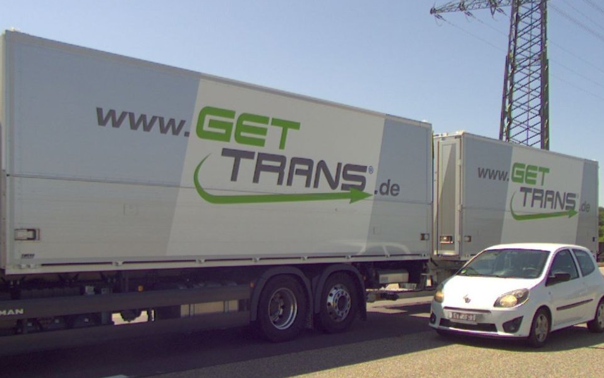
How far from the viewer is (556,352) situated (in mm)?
8676

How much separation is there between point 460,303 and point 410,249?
2.16 meters

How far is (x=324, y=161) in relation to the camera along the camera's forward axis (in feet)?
33.0

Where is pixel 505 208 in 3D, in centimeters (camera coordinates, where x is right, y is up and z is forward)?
(437, -44, 1414)

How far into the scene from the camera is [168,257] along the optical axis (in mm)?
7703

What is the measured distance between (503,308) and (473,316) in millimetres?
451

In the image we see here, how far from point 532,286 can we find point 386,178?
9.86ft

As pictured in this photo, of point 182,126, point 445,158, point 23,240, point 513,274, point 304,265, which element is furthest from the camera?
point 445,158

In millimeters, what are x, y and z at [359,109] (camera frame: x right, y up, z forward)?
(923, 1263, 10653)

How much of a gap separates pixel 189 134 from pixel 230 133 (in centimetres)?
70

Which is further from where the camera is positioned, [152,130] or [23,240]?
[152,130]

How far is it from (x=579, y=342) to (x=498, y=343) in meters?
1.19

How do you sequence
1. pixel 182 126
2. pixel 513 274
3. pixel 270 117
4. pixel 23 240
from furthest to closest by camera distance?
pixel 513 274, pixel 270 117, pixel 182 126, pixel 23 240

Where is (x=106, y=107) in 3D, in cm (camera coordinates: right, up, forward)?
(-230, 93, 725)

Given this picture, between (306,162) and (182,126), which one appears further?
(306,162)

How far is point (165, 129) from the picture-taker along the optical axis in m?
7.86

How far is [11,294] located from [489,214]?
33.2 ft

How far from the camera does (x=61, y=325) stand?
680 centimetres

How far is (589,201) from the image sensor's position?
57.6 ft

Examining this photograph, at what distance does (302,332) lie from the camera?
10122mm

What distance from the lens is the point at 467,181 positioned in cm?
1279

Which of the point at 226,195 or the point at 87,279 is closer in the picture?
the point at 87,279

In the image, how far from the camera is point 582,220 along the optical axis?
56.5ft
